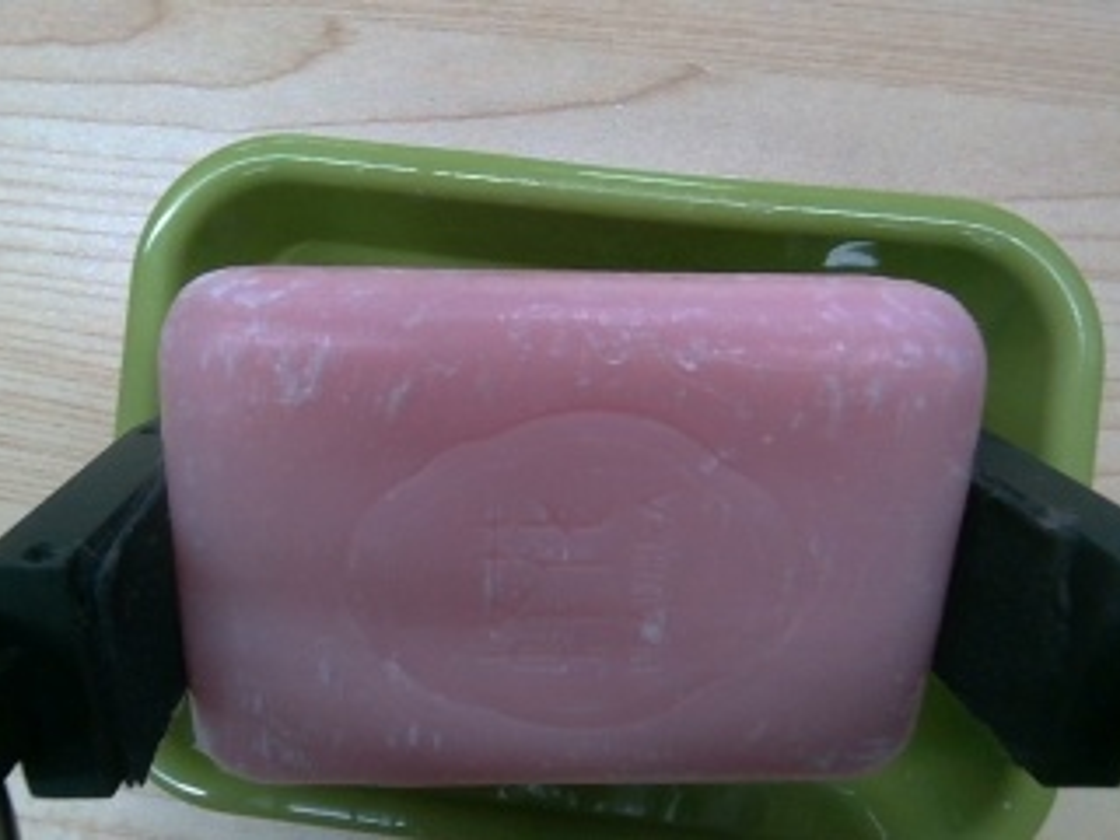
[request] What's the real length of the pink soap bar at (568, 498), longest dimension?
[reply] 7.5 centimeters
[request] Depth of the green dish at (288, 201) from the viewer?
[reply] 10.0 centimeters
[request] Could you tell me how far apart the pink soap bar at (568, 498) and the green dish at (288, 201) really are?
[reply] 5.9 centimeters
[request] What's the camera's distance to the pink soap bar at (568, 498)?
[reply] 6.8 centimeters
[request] For a two-finger grasp, how wide is the pink soap bar at (568, 498)?
[reply] 4.9 centimeters
